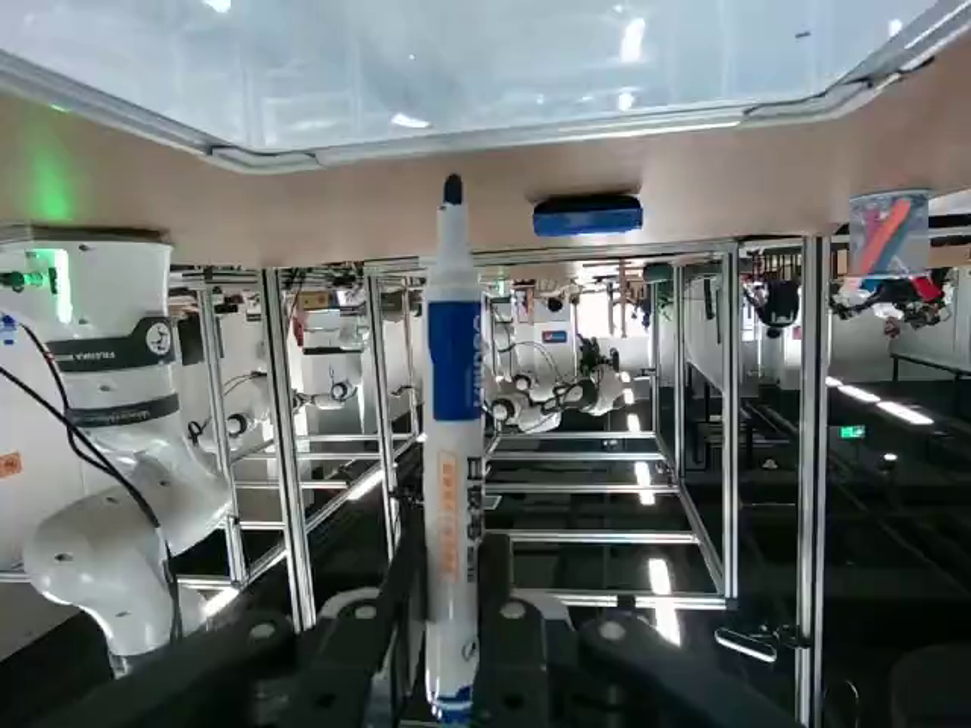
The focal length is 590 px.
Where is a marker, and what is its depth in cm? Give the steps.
Location: (449, 455)
Opposite edges: (424, 447), (483, 447)
Span in the image = 483 - 424 = 59 px
True span ≈ 1.3 cm
Depth = focal length · true span / span in the image = 590 · 1.3 / 59 = 13.0 cm
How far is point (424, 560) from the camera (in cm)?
13.8
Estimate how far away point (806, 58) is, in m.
0.210
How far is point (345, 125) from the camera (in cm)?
26.2
